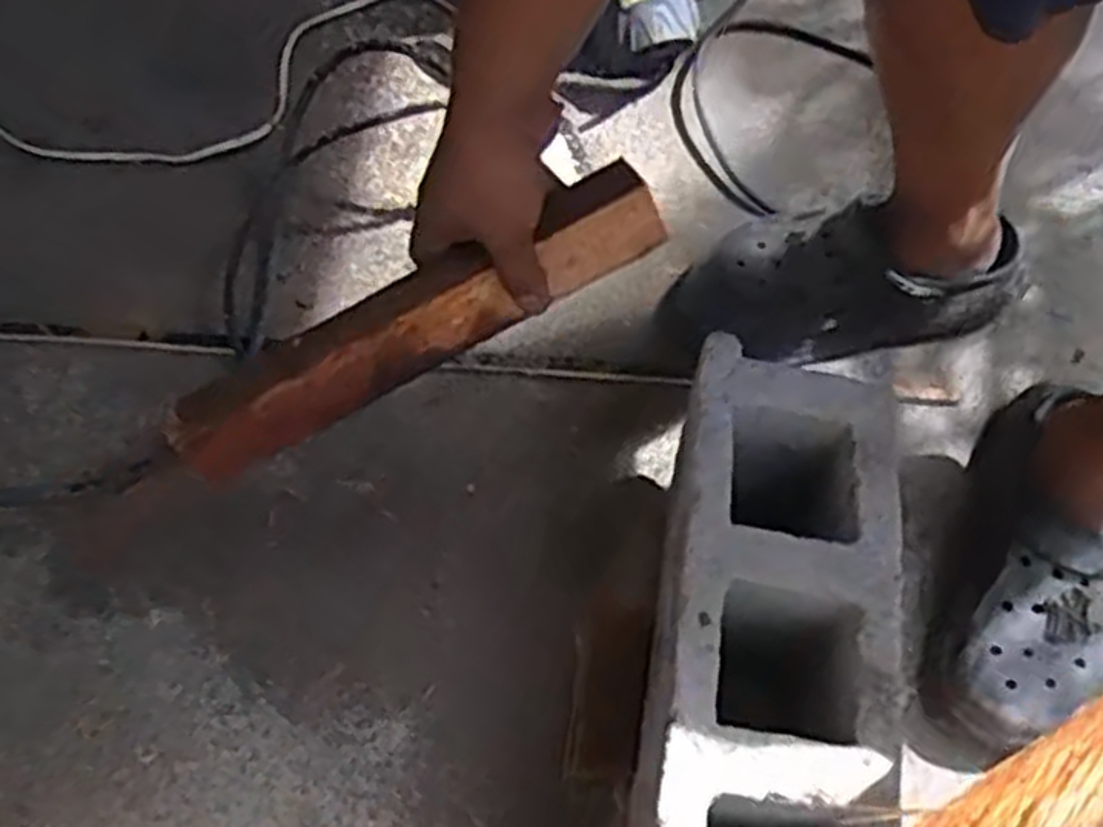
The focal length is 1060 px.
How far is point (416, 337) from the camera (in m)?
0.608
